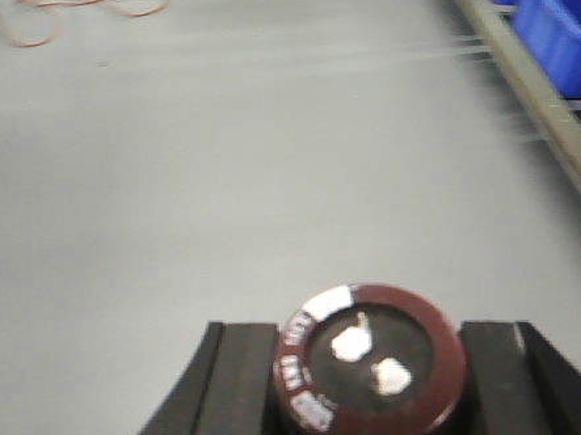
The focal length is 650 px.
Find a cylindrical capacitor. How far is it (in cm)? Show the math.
Location: (370, 359)
Endpoints: (281, 406), (455, 406)
Size in pixels = 455 − 281 = 174 px
Real size ≈ 3.0 cm
Distance from the camera = focal length × real size / size in pixels = 650 × 3.0 / 174 = 11.2 cm
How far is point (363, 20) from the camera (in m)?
2.317
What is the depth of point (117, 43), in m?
2.180
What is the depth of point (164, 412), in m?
0.103
